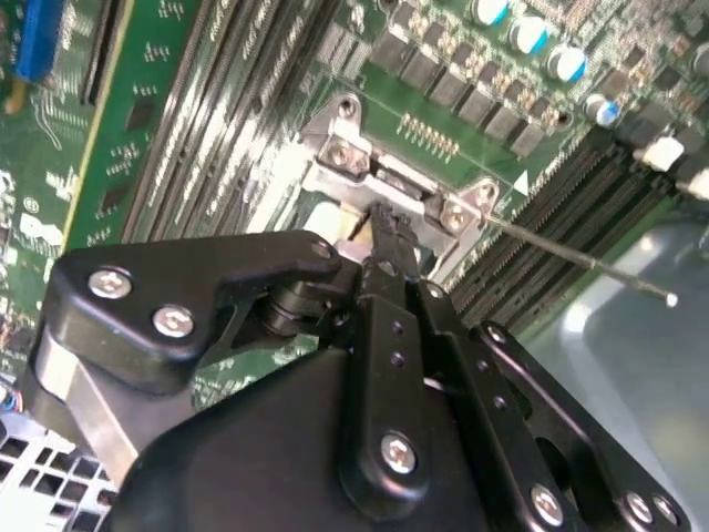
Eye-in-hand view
> What's the camera-distance offset of the locking lever at pixel [587, 263] beyond the cover at pixel [343, 155]? Answer in centimetres. Answer in a sentence.
Compared with the cover at pixel [343, 155], the locking lever at pixel [587, 263] is farther from the lens by 2.7 centimeters.
> What's the camera-distance offset of the surface at [647, 327] beyond the surface at [596, 116]? Answer in centimetres. Answer in a sentence.
Compared with the surface at [596, 116], the surface at [647, 327] is farther from the lens by 2.1 centimeters.
> What's the camera-distance offset of the surface at [411, 21] beyond the surface at [291, 517]? Answer in centimetres. Answer in a sentence.
Compared with the surface at [291, 517], the surface at [411, 21] is farther from the lens by 7.0 centimeters.
> What's the camera-distance offset of the surface at [632, 216] beyond the surface at [620, 145]? Answer in centimetres. Answer in a sentence.
Compared with the surface at [620, 145], the surface at [632, 216] is farther from the lens by 2.5 centimeters.
